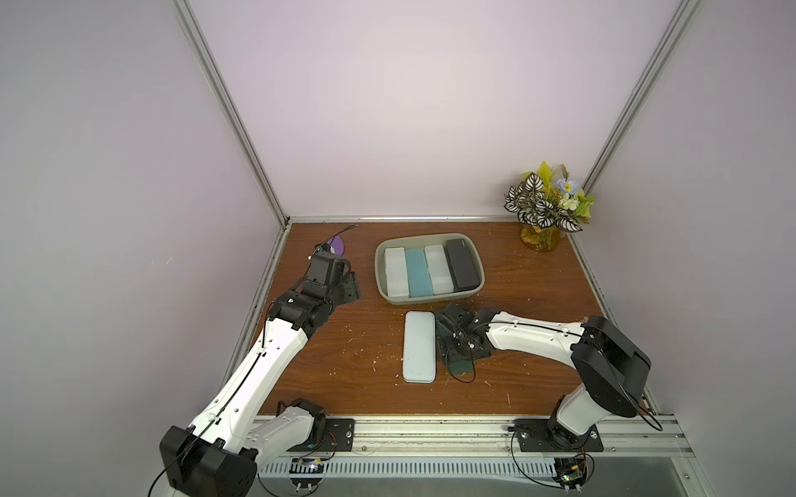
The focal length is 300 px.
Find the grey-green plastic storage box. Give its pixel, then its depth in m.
(438, 266), 1.056 m
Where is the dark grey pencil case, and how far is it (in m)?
(464, 273), 1.010 m
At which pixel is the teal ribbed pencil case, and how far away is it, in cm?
(419, 278), 103.5 cm
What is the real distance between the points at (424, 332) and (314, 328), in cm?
43.9
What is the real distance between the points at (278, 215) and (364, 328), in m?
0.612
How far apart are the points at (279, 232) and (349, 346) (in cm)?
62.9
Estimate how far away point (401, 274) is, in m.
1.004
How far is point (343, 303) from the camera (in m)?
0.695
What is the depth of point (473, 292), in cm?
96.3
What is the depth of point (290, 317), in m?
0.510
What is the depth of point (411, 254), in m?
1.096
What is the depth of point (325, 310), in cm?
54.4
